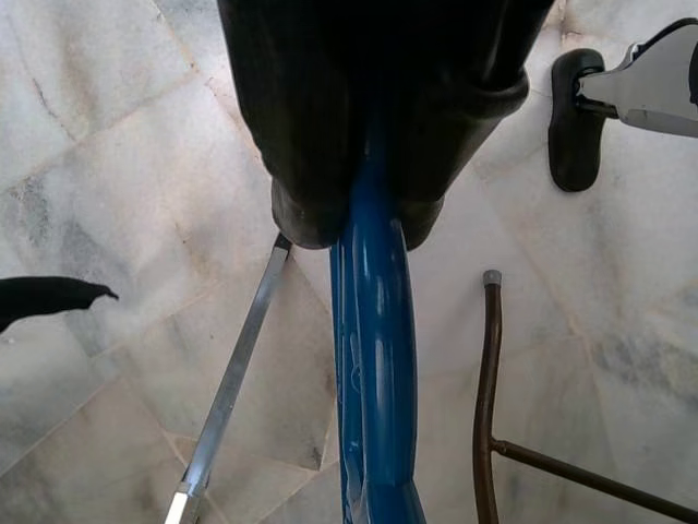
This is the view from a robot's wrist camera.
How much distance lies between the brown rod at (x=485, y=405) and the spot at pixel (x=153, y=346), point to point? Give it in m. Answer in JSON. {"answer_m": 0.455}
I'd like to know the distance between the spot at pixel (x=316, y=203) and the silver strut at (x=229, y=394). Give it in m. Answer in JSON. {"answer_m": 0.395}
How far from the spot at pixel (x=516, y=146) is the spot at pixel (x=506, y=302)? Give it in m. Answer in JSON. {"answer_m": 0.218}
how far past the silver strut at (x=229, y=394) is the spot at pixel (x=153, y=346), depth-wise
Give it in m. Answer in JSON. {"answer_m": 0.193}
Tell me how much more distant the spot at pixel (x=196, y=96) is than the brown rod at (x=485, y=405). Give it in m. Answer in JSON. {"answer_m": 0.099}
